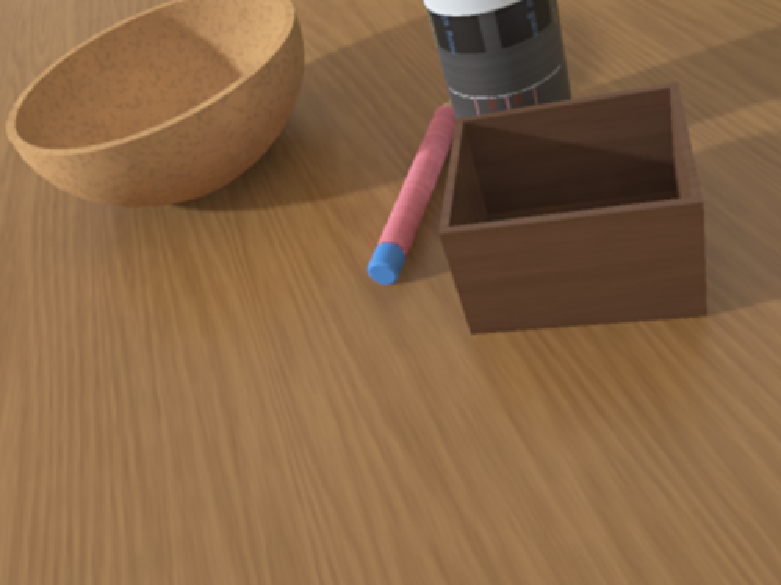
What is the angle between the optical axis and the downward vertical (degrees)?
48
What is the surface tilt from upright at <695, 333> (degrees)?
90
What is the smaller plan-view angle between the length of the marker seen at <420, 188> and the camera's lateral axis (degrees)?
73
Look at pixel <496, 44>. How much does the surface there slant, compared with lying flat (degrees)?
90
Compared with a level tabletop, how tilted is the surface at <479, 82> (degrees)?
90
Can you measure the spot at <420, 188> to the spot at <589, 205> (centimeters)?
6.7
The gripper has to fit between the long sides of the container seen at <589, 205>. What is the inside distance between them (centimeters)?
5.7
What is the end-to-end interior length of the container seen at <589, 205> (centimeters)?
6.9
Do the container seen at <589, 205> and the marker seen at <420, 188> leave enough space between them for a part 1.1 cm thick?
yep
